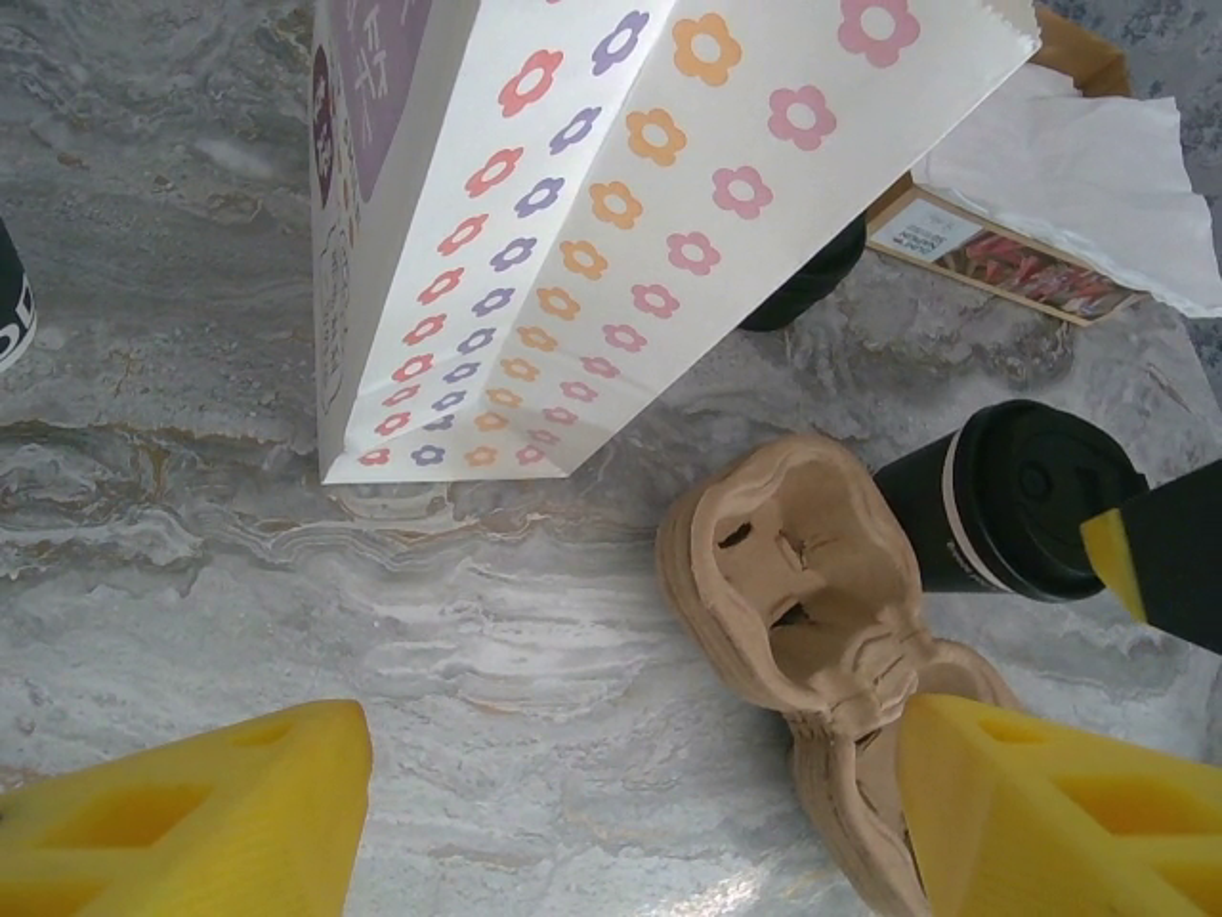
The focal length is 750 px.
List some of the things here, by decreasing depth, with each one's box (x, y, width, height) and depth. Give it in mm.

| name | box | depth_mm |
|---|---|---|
| cardboard box | [869, 8, 280, 319] | 454 |
| black coffee cup | [739, 214, 128, 118] | 382 |
| black coffee cup | [874, 401, 274, 201] | 304 |
| black coffee cup | [0, 222, 36, 151] | 270 |
| cardboard box | [311, 0, 726, 483] | 186 |

